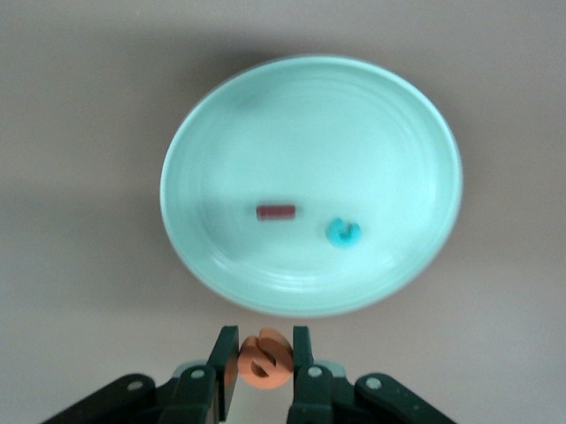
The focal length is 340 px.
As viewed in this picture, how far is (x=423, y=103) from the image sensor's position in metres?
0.19

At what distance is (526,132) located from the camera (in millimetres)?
229

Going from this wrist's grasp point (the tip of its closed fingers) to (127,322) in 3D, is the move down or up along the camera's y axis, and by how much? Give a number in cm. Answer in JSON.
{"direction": "down", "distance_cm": 3.7}

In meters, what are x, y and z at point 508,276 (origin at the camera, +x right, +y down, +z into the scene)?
(0.197, 0.054, 0.302)

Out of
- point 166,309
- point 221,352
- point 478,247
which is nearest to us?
point 221,352

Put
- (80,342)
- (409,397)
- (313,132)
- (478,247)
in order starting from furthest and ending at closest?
(80,342), (478,247), (313,132), (409,397)

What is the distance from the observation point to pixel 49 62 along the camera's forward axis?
0.20m

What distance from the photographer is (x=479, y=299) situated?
31.6 cm

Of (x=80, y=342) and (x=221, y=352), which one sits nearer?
(x=221, y=352)

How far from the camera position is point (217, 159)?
22.3 centimetres

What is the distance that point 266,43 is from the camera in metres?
0.19

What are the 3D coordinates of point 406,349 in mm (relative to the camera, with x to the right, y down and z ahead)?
(124, 138, 352)

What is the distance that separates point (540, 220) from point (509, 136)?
86 millimetres

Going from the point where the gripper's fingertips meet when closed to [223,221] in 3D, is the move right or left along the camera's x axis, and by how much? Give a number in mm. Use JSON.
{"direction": "left", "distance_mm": 35}

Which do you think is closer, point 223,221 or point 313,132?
point 313,132

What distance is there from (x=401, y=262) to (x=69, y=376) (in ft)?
1.17

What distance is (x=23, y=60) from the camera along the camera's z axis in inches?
7.66

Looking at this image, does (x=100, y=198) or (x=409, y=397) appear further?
(x=100, y=198)

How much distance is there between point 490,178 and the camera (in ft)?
0.81

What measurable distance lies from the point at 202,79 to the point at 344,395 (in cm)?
18.2

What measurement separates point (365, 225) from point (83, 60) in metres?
0.21

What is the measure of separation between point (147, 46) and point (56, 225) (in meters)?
0.15

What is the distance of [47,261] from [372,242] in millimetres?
260

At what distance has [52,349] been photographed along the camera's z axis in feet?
1.09

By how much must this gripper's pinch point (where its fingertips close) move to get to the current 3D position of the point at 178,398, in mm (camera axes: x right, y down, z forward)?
(-21, -9, -65)

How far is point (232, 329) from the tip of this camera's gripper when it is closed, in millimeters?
19

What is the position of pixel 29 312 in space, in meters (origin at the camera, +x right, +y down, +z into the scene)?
(-0.229, 0.086, 0.304)
